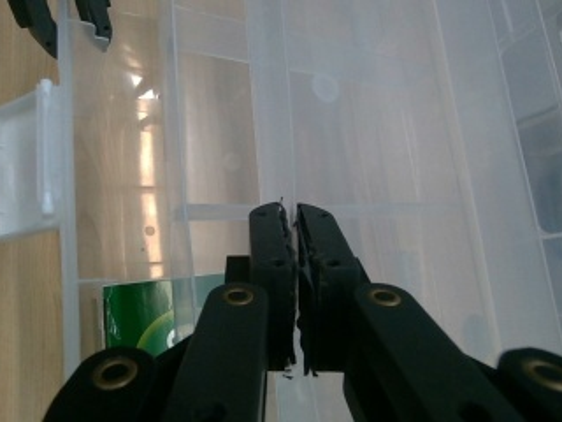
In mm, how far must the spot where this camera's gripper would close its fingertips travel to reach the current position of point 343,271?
35

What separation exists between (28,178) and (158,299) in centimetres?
8.8

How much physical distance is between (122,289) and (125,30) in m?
0.21

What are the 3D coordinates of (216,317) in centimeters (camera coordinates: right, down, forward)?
(-1.1, 1.9, 6.6)

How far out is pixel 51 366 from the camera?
0.713 feet

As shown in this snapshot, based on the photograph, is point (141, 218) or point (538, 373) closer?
point (538, 373)

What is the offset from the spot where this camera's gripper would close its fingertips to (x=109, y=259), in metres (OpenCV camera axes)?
(-0.115, 0.024, 0.133)

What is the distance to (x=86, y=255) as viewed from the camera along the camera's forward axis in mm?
239

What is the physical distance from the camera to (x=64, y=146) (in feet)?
0.53

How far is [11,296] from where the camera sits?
214mm

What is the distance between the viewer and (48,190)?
0.505ft

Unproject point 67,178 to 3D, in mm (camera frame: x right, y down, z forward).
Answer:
(-92, -14, 158)

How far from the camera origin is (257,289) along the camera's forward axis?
7.5cm

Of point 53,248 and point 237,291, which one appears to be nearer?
point 237,291

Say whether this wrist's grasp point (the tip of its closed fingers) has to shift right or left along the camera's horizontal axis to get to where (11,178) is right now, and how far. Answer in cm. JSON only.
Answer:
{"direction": "left", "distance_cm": 13.8}

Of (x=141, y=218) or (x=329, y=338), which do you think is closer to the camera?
(x=329, y=338)

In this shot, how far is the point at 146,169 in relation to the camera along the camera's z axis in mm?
273

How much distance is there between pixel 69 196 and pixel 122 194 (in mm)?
105

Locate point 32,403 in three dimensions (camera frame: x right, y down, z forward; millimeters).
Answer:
(-143, 111, 208)

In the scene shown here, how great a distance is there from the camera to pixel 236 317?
0.07 meters

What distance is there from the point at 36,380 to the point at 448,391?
242 mm

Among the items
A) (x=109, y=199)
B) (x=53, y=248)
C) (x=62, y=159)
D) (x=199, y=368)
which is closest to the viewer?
(x=199, y=368)

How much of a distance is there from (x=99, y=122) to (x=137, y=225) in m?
0.08

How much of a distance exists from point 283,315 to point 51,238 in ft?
0.68

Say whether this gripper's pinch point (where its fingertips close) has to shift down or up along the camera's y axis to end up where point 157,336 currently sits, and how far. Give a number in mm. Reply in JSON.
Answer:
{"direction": "down", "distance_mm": 53}

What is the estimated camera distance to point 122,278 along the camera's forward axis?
24.8cm

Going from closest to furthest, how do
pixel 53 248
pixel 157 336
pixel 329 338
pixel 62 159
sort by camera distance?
pixel 329 338, pixel 62 159, pixel 157 336, pixel 53 248
